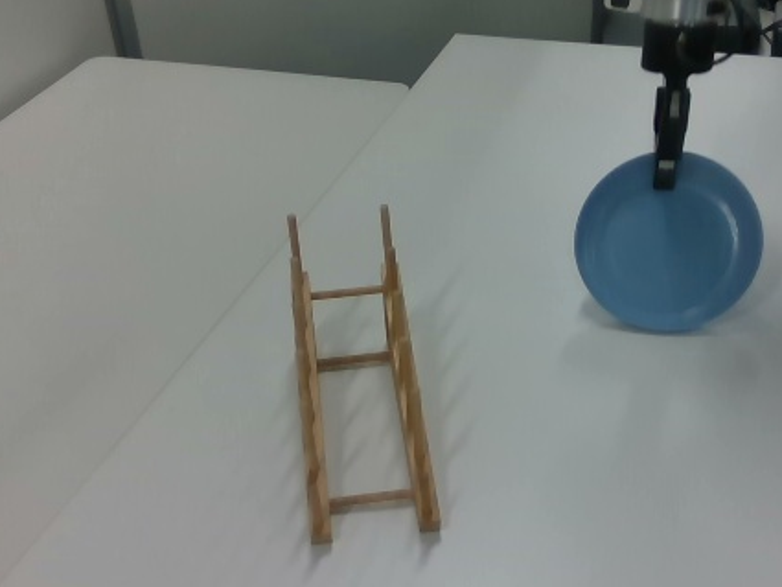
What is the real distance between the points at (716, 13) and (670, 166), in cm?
16.6
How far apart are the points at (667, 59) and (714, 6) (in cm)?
6.9
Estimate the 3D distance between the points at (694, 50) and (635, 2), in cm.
8.2
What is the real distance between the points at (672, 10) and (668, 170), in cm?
17.4
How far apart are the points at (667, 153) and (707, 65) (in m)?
0.099
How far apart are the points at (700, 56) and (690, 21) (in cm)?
3.7
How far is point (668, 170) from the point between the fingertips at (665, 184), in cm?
2.9
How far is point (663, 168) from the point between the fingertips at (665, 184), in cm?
3.0
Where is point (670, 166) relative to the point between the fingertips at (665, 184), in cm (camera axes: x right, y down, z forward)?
-0.1, -1.6, -2.8
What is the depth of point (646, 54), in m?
1.183
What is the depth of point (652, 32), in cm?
116.8
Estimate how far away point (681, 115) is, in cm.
115.8
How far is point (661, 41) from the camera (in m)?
1.161
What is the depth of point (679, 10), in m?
1.135
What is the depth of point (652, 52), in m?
1.174
